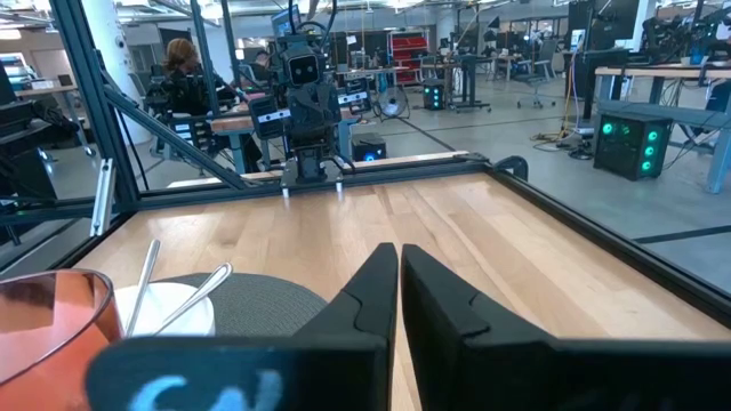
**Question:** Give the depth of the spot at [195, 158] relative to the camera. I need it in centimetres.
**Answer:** roughly 72.6 cm

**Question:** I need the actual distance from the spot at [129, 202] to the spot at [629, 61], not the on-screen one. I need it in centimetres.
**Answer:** roughly 334.2 cm

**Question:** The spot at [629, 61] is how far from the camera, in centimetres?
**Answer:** roughly 272.8 cm

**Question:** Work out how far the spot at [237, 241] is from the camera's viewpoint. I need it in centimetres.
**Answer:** roughly 57.8 cm

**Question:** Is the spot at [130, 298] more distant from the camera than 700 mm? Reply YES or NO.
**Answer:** NO

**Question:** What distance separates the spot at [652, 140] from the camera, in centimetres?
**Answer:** roughly 258.2 cm

